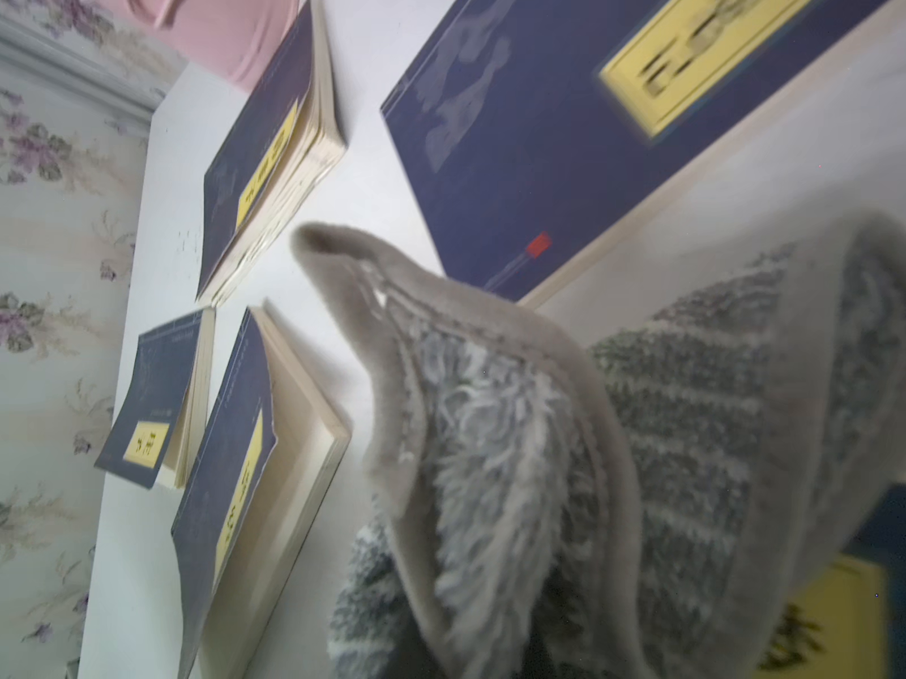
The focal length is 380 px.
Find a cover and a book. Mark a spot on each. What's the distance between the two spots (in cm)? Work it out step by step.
Cover: at (554, 104), depth ≈ 12.3 cm
Book: at (282, 147), depth ≈ 21.8 cm
Difference across the image ≈ 13.6 cm
Depth difference = 21.8 − 12.3 = 9.5 cm
Total distance = √(difference across the image² + depth difference²) = √(13.6² + 9.5²) = 16.6 cm
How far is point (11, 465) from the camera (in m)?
0.464
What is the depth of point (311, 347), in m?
0.205
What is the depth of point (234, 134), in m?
0.300
